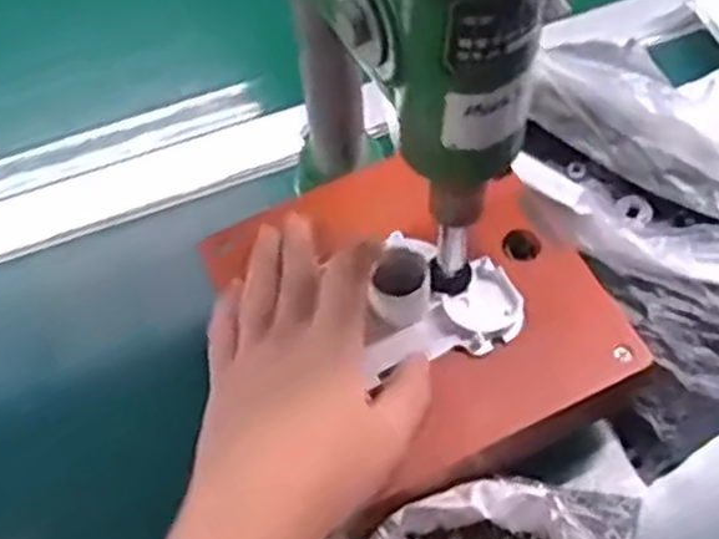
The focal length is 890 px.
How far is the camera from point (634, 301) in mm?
421

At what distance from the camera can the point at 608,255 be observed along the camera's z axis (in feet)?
1.427

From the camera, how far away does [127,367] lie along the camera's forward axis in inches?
17.88

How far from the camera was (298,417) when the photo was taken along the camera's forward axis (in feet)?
1.063

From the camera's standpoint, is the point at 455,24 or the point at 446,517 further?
the point at 446,517

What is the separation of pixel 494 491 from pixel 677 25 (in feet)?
1.152

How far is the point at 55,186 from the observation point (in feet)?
1.721

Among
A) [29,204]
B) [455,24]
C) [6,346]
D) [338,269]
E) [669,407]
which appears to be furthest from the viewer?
[29,204]

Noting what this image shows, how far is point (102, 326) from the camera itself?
1.519 feet

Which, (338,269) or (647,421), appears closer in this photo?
(338,269)

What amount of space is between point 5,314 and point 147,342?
0.264 feet

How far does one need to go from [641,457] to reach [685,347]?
0.055 meters

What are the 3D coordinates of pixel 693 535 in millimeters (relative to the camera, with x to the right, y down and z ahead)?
(154, 124, 410)

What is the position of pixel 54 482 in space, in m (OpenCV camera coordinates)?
(-0.148, 0.104, 0.427)

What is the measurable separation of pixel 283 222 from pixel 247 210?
0.087 meters

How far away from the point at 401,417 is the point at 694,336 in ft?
0.528

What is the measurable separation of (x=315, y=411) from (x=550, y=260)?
13.8cm

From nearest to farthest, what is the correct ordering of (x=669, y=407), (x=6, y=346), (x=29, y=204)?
(x=669, y=407)
(x=6, y=346)
(x=29, y=204)

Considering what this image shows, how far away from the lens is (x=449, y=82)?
26.5 cm

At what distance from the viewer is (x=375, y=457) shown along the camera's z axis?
0.327 metres

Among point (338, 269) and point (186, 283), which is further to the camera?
point (186, 283)

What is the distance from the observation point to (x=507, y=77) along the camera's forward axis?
0.268m

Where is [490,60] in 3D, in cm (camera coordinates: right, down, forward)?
(3.8, -6.0, 25.8)
